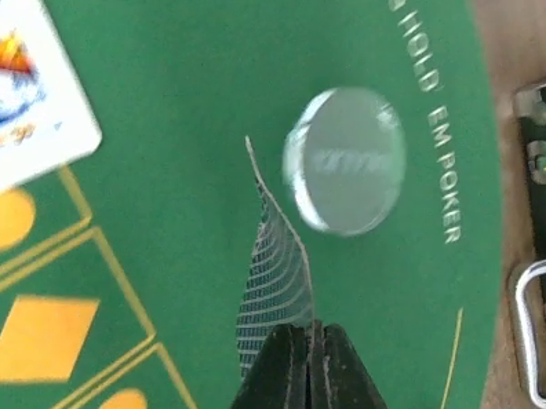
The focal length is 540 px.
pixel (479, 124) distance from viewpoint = 28.3 cm
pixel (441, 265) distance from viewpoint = 27.5 cm
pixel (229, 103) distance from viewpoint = 18.9 cm
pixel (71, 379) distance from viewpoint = 16.8 cm
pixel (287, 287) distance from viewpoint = 11.8 cm
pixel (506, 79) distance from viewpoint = 29.9 cm
